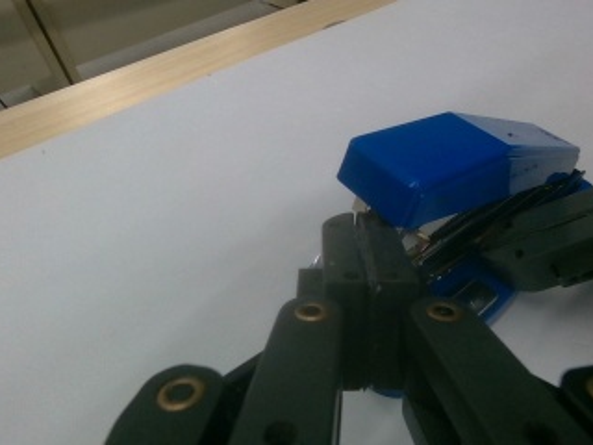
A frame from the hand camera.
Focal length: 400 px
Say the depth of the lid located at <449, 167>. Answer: 9.1 centimeters
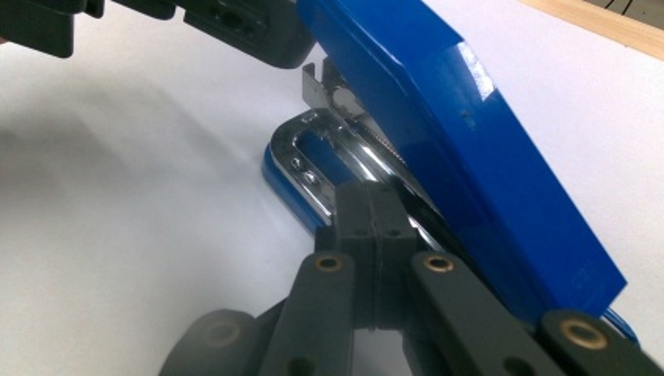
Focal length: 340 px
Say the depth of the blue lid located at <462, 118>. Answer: 7.8 centimeters
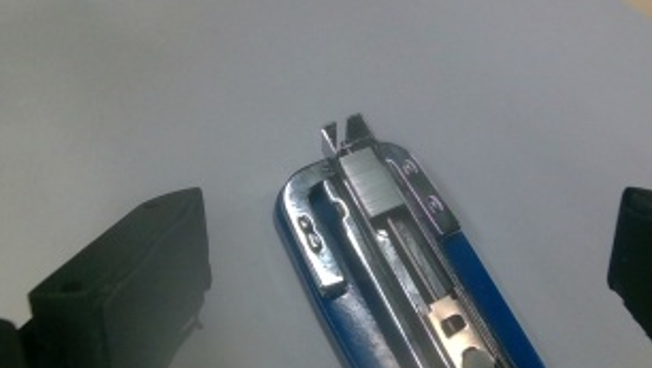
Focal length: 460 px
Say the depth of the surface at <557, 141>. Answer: 19.1 centimeters
